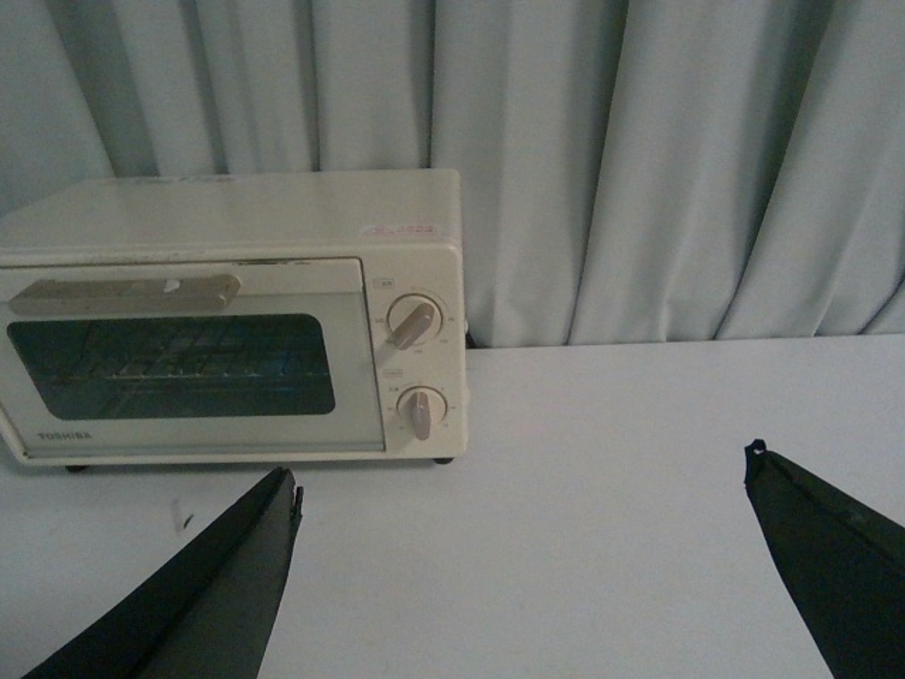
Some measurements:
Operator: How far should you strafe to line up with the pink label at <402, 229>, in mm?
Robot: 43 mm to the left
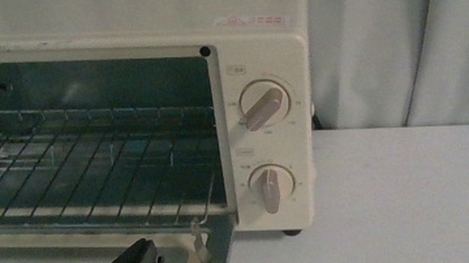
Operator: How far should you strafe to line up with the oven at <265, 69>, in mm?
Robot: 35 mm to the left
